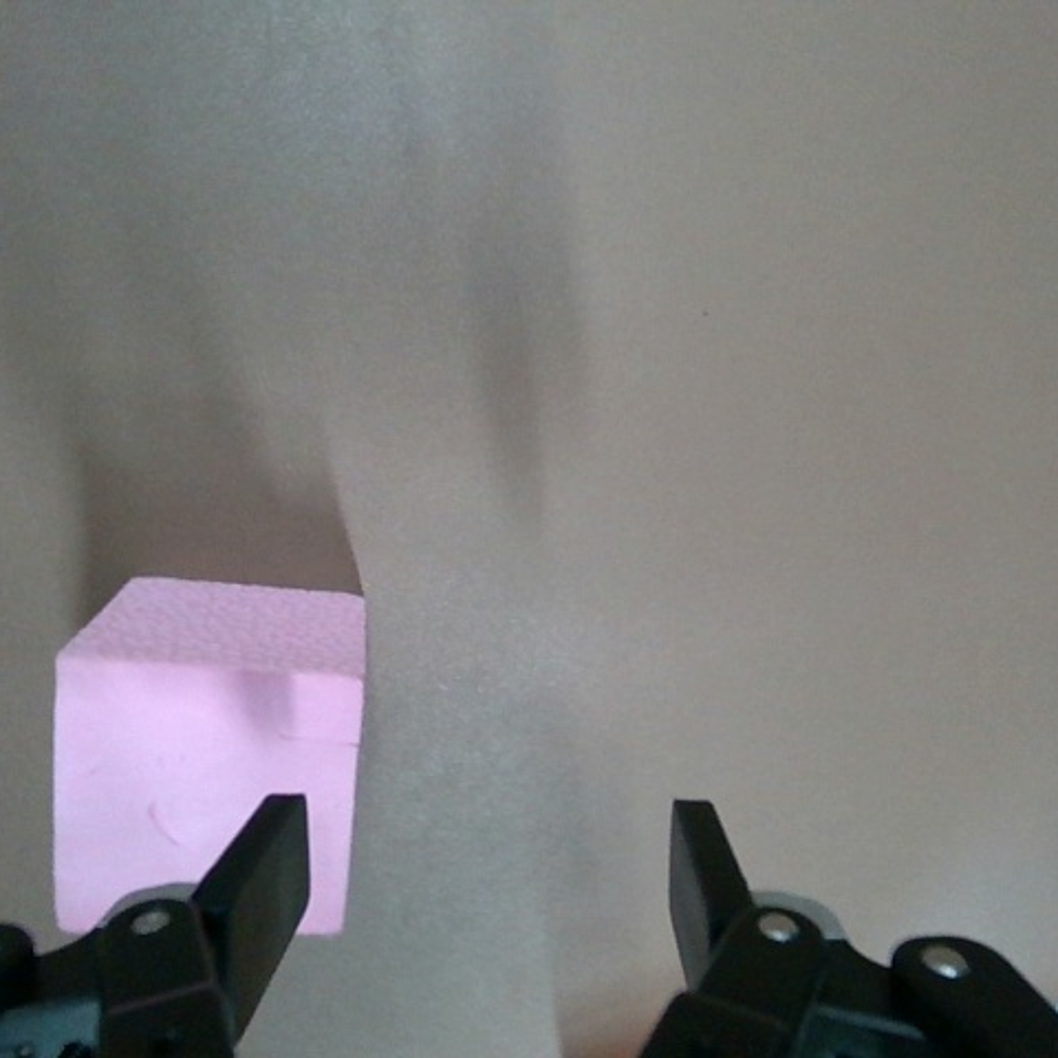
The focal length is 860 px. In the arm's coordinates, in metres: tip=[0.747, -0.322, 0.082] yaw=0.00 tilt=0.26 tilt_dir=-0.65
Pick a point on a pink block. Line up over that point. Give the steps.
Pink block: at (210, 699)
Going straight down, the gripper lands at: (442, 682)
Gap right in the image ≈ -0.053 m
Gap up in the image ≈ 0.026 m
Image right, in the arm's axes = (cos(yaw), sin(yaw)) = (cos(0.00), sin(0.00)) = (1.000, 0.000)
Image up, in the arm's axes = (-sin(yaw), cos(yaw)) = (0.000, 1.000)
Move = gap right * image right + gap up * image up = -0.053 * (1.000, 0.000) + 0.026 * (0.000, 1.000) = (-0.053, 0.026) m
New position = tip + move = (0.747, -0.322) + (-0.053, 0.026) = (0.694, -0.296) m
Length of the move = sqrt((-0.053)^2 + 0.026^2) = 0.059 m
Already lined up (within 0.02 m)? 0.059 >= 0.02, so no
